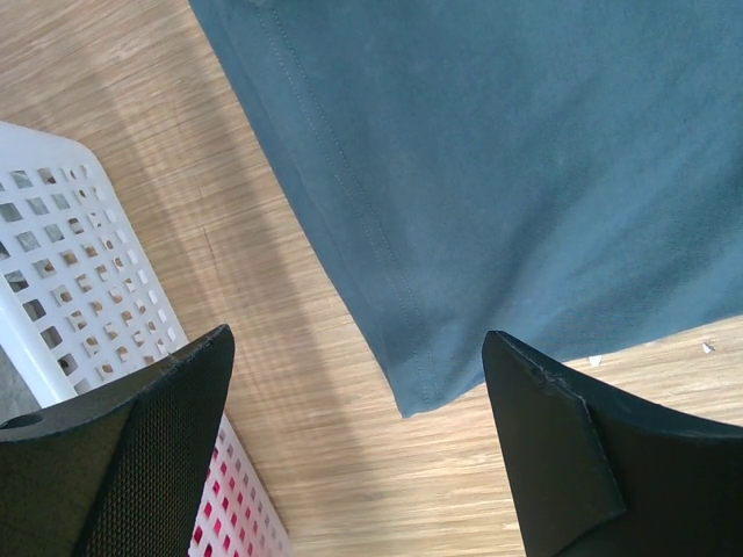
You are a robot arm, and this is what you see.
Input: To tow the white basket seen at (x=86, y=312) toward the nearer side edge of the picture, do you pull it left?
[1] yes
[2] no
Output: 1
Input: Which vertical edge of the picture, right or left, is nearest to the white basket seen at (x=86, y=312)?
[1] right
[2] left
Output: 2
